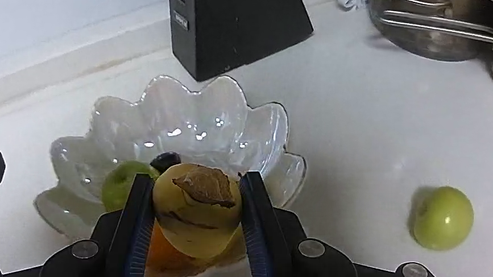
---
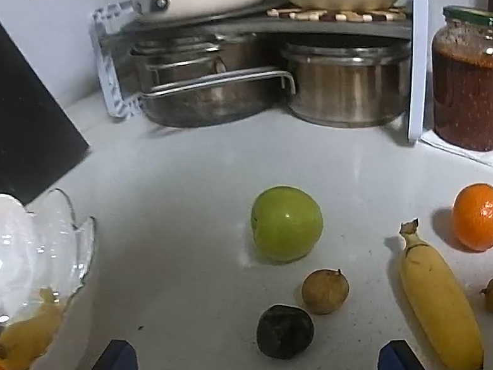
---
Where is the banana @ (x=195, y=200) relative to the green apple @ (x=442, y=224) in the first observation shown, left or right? left
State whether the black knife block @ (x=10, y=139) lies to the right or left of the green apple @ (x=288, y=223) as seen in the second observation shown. left
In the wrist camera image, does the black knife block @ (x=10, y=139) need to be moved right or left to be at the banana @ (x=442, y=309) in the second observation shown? right
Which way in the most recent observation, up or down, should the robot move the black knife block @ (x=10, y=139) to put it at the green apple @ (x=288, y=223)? down
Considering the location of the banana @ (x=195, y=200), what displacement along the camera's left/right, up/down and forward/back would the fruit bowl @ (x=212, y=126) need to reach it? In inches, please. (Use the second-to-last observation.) left 0.5 inches, down 0.1 inches and back 8.1 inches
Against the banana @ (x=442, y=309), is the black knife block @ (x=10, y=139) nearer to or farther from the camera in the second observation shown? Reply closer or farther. farther
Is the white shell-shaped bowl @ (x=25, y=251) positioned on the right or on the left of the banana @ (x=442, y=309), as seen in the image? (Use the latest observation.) left
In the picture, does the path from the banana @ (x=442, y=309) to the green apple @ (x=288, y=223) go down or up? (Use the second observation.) up
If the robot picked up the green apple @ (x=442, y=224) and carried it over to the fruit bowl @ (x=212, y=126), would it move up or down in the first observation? up
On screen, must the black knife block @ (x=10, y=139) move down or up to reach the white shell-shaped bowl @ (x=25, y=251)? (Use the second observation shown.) down
